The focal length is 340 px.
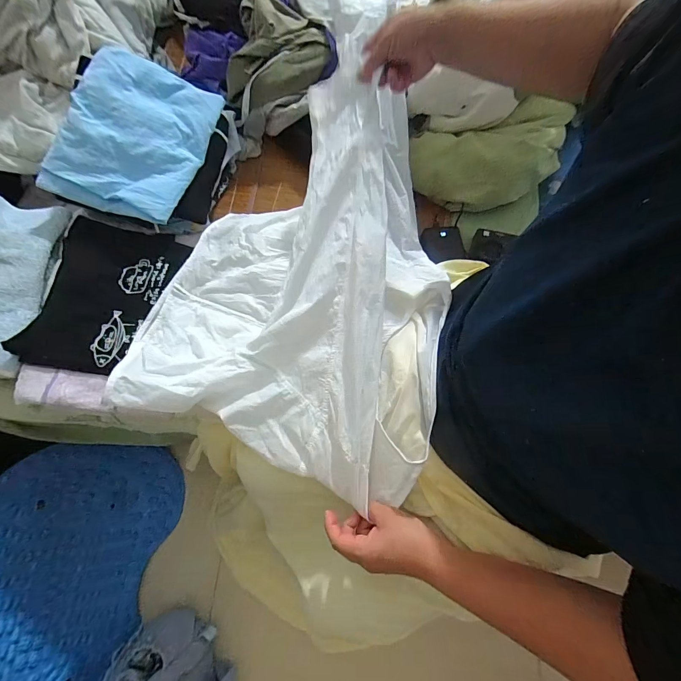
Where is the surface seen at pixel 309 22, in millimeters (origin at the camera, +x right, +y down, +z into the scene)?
(-59, -612, 648)

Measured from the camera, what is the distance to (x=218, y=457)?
2.014 feet

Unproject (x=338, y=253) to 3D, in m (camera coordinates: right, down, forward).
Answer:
(-0.003, -0.114, 0.442)

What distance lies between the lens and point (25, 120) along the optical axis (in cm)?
58.8

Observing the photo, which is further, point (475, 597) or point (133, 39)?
point (133, 39)

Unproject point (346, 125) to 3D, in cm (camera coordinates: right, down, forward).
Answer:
(0.8, -29.6, 46.3)

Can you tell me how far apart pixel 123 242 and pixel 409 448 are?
22.79 inches

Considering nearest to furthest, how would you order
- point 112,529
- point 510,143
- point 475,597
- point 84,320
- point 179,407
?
point 475,597 < point 179,407 < point 84,320 < point 510,143 < point 112,529

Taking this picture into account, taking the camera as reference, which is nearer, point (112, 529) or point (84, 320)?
point (84, 320)

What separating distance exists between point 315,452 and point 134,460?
68.3cm

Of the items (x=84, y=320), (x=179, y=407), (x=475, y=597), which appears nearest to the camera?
(x=475, y=597)

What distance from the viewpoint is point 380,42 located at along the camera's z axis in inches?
16.96

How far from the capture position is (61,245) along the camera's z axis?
57.2 centimetres

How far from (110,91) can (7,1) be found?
20.1 cm

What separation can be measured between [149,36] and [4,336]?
26.21 inches

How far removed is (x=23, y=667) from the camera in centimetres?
62.6

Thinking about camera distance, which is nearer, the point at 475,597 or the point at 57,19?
the point at 475,597

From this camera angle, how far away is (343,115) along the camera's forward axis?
0.473 meters

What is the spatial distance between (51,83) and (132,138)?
0.783 ft

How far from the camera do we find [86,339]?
0.533 meters

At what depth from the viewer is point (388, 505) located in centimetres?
40.5

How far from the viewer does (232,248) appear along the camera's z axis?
58.1 cm

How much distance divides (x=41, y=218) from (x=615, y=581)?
0.951m
